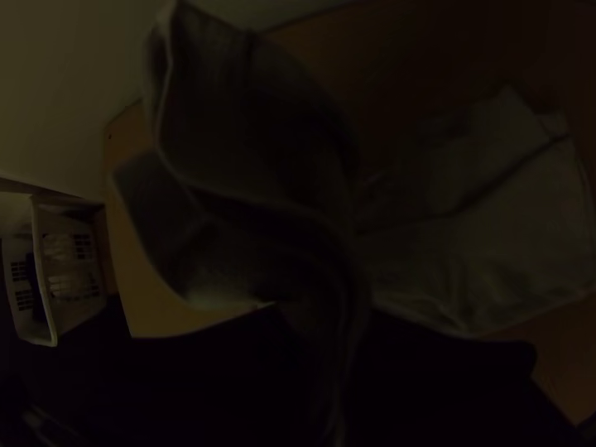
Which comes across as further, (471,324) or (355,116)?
(355,116)

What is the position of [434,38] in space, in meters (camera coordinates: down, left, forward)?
(-0.213, -0.151, 0.248)

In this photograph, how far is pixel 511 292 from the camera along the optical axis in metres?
0.216

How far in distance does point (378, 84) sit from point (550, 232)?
0.775 feet

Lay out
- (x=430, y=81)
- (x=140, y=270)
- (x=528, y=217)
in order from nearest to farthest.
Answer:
(x=528, y=217) < (x=430, y=81) < (x=140, y=270)

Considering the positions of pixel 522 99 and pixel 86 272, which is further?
pixel 86 272

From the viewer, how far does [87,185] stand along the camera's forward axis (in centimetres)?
61.6

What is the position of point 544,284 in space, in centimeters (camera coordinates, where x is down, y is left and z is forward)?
(6.2, -24.8, 20.6)

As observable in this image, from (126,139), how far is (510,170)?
512mm

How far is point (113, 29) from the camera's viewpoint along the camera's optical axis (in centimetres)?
22.7

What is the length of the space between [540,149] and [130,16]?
468 mm

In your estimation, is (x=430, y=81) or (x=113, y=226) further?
(x=113, y=226)

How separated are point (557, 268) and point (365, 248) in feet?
0.696

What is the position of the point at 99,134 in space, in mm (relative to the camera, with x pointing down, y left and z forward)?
(-169, 380, 430)

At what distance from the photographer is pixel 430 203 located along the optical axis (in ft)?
0.799

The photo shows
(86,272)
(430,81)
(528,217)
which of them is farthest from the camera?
(86,272)

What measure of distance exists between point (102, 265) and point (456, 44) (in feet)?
3.397

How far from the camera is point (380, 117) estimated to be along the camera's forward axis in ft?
0.877

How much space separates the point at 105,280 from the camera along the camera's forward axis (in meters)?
0.769

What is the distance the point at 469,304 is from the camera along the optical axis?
0.229 meters

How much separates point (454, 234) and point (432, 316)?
8.1 cm

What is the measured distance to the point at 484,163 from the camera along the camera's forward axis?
0.225 meters

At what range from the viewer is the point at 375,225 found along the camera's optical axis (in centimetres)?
25.9
